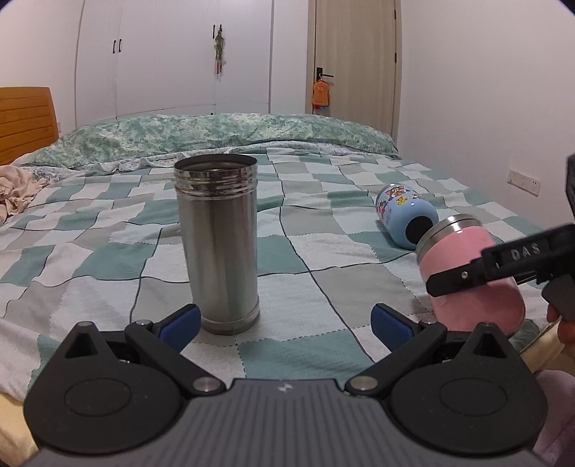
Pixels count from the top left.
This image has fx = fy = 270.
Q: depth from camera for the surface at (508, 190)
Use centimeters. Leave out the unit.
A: 124.5
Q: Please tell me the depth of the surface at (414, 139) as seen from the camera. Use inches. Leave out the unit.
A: 82.6
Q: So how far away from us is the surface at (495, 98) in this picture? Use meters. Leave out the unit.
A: 1.172
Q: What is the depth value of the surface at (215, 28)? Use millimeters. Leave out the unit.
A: 1587
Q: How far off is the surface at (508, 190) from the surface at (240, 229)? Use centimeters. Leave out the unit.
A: 179.0
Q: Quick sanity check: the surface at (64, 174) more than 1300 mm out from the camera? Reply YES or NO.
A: NO
